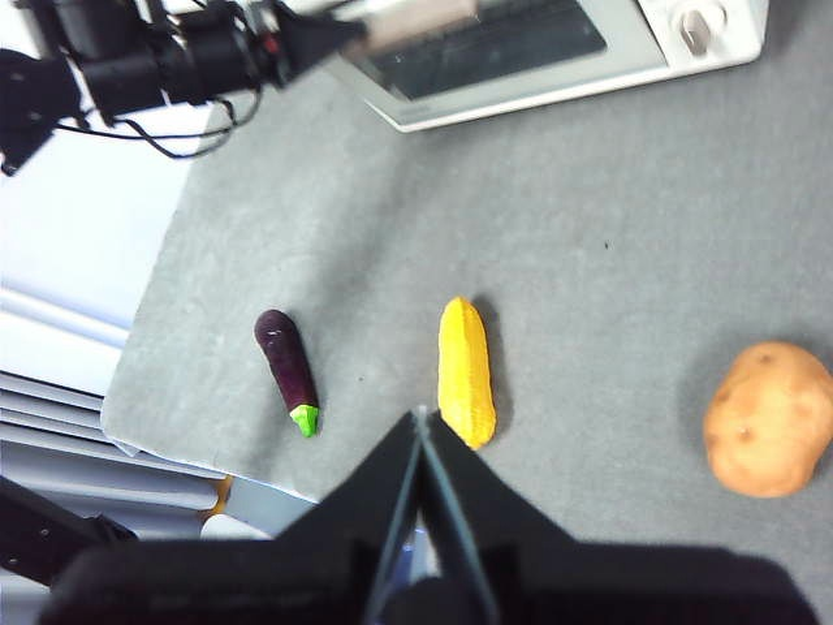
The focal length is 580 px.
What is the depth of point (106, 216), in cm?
146.9
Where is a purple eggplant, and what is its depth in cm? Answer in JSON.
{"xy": [288, 369], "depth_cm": 63.3}
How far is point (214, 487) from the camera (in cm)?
192.3
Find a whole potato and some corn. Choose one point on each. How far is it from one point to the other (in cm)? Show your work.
Whole potato: pixel (768, 419), depth ≈ 32.9 cm
Corn: pixel (467, 371), depth ≈ 48.4 cm
Offset across the image ≈ 15.7 cm
Depth offset = 48.4 - 32.9 = 15.5 cm
Straight-line distance = √(offset across the image² + depth offset²) = √(15.7² + 15.5²) = 22.1 cm
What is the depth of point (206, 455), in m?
0.714
